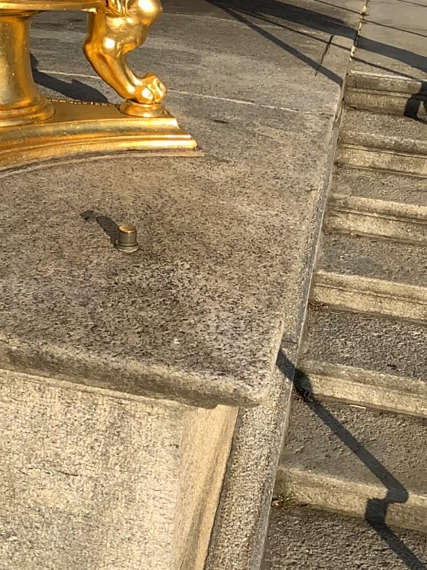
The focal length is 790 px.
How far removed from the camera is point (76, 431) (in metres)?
1.19

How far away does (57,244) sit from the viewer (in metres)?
1.24

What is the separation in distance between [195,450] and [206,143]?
2.63 feet

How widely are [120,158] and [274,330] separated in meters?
0.71

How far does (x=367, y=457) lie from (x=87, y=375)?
125cm

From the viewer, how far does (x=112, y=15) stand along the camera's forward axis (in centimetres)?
162

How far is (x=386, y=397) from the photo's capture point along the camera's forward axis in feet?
7.27

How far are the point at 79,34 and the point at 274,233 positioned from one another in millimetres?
1665

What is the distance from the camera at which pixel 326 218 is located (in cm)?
265

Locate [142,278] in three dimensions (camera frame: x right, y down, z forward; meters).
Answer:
(-0.10, -0.01, 1.16)

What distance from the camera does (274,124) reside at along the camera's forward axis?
2.05 meters

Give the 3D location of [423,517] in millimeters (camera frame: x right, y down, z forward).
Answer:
(532, 588, 2027)

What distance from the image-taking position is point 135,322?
41.2 inches

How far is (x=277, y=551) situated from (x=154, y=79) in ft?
4.41

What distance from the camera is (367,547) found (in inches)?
76.3

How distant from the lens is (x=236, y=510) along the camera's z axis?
186cm

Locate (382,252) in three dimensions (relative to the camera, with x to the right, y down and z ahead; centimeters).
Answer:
(55, -11, 257)
